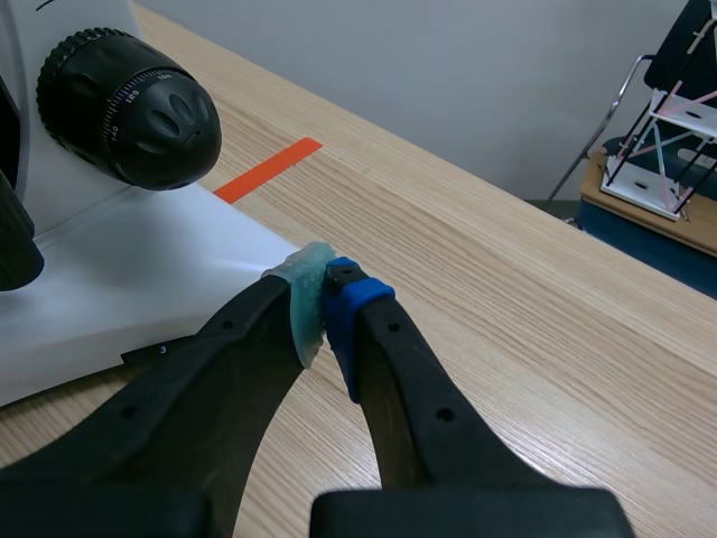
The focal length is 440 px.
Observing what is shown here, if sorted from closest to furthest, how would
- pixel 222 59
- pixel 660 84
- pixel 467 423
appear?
pixel 467 423 → pixel 222 59 → pixel 660 84

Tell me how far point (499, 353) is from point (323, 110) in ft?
0.979

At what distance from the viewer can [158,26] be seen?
519mm

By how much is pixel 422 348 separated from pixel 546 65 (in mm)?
1171

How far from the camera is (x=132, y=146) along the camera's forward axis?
159 mm

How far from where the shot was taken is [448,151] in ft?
4.098

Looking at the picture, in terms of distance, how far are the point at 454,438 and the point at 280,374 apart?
0.190ft

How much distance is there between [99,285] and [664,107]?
941 mm

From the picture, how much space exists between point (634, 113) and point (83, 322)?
1.236 m

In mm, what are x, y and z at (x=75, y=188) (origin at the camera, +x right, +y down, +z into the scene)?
(-135, -36, 201)

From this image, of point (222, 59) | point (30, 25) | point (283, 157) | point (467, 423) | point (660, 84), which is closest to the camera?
point (467, 423)

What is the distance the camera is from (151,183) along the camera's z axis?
0.172 m

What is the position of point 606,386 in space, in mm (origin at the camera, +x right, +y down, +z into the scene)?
(150, 74, 271)

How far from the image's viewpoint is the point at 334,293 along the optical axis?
0.114 m

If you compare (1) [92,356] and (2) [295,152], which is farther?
(2) [295,152]

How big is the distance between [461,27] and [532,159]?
0.409 meters

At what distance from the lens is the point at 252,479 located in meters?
0.211

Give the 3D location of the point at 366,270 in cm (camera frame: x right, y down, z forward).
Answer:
(0.1, 0.3, 30.9)

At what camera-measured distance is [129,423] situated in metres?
0.063

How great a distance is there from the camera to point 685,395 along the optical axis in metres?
0.273

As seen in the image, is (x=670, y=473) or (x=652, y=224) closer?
(x=670, y=473)

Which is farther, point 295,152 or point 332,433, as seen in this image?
point 295,152

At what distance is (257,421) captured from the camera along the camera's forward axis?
100 mm
